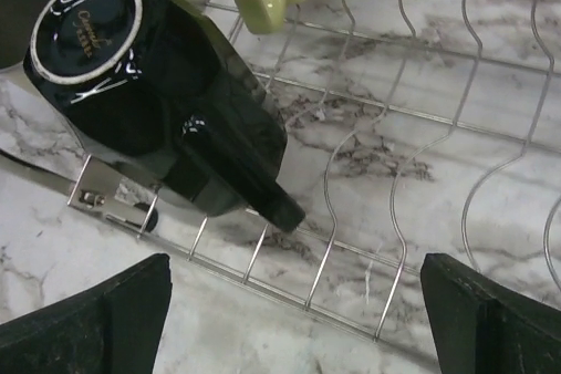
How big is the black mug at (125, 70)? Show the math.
Actual size ≈ 12.2 cm
Opposite edges: (41, 15), (278, 170)
Apparent size = sqrt((278 - 41)^2 + (170 - 15)^2) = 283 px
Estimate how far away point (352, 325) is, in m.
0.26
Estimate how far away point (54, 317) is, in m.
0.09
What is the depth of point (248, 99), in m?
0.20
